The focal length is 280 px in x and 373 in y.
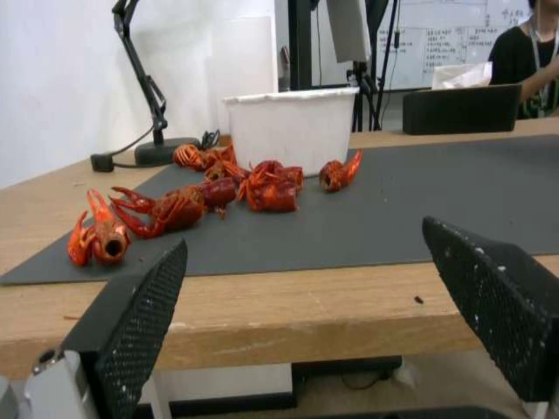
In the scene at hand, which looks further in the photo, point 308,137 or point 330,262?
point 308,137

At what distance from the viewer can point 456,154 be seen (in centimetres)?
47.8

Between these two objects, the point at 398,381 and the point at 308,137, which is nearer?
the point at 308,137

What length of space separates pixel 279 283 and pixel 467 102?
65.3 centimetres

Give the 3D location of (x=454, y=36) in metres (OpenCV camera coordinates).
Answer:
(1.463, -1.100, 2.345)

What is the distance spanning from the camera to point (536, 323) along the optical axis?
0.066 meters

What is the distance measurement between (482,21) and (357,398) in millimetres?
2540

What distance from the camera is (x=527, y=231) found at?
232 millimetres

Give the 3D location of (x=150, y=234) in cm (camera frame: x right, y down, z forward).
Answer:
(-12.2, 1.5, 27.4)

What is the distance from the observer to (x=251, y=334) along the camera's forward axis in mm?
167

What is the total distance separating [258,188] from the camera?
311 millimetres

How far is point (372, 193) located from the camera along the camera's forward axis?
339 millimetres

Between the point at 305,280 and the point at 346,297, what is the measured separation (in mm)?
31

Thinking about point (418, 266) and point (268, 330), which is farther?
point (418, 266)

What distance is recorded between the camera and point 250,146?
41.4cm

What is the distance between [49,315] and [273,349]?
0.494ft

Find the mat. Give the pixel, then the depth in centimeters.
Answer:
[302,249], 23.6 centimeters

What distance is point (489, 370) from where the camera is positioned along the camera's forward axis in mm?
1097
